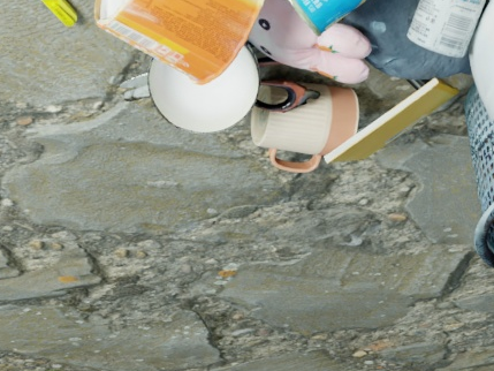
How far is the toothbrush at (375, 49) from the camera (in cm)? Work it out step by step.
Edge pixels: (345, 20), (425, 83)
Real size across the line of sight ≈ 11.3 cm
Size in pixels = √((425 - 345)² + (83 - 20)²) = 102 px
Focal length ≈ 1060 px
Distance from the camera = focal length × real size / size in pixels = 1060 × 11.3 / 102 = 117.4 cm
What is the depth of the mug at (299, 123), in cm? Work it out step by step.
Edge pixels: (250, 124), (359, 124)
Real size across the line of sight ≈ 12.7 cm
Size in pixels = 359 - 250 = 109 px
Distance from the camera = focal length × real size / size in pixels = 1060 × 12.7 / 109 = 123.5 cm
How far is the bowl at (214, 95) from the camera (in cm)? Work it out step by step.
Edge pixels: (148, 85), (260, 85)
Real size across the line of sight ≈ 11.8 cm
Size in pixels = 260 - 148 = 112 px
Distance from the camera = focal length × real size / size in pixels = 1060 × 11.8 / 112 = 111.7 cm
